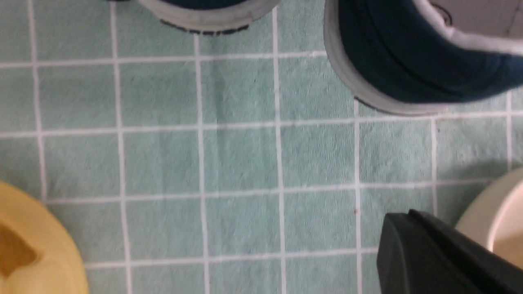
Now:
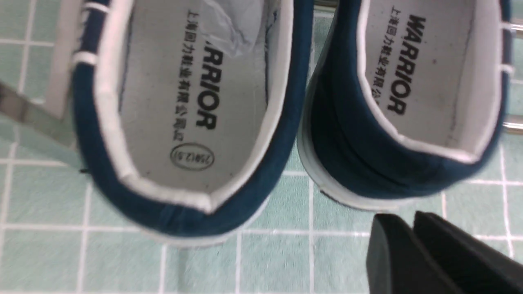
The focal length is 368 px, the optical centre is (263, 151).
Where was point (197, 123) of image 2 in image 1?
out of view
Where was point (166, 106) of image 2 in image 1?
out of view
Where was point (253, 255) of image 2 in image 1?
[287, 81]
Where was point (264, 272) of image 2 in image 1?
[300, 98]
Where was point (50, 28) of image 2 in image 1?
out of view
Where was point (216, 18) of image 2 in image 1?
out of view
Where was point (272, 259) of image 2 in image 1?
[308, 84]
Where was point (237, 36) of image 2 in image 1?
out of view
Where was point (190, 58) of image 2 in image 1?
out of view
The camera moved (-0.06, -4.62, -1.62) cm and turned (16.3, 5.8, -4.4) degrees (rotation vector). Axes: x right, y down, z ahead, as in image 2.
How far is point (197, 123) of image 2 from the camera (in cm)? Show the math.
Match in image 1: out of view, so can't triangulate
Estimated depth ≈ 15.5 cm
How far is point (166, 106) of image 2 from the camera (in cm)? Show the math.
Match in image 1: out of view, so can't triangulate
Estimated depth ≈ 15.5 cm
